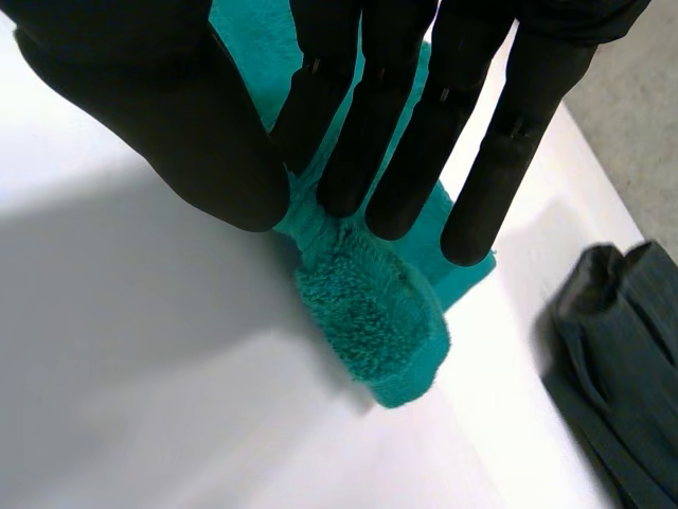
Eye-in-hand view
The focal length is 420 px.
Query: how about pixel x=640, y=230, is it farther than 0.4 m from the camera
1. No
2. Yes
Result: 2
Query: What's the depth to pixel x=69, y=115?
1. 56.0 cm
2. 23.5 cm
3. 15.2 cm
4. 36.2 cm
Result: 3
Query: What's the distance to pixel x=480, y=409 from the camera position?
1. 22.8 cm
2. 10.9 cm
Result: 1
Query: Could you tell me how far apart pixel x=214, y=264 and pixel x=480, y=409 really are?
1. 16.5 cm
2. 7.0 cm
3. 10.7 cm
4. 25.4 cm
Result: 1
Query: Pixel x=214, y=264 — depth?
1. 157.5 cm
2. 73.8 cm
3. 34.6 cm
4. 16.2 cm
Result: 4
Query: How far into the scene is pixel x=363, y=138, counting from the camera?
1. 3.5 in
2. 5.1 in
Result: 2
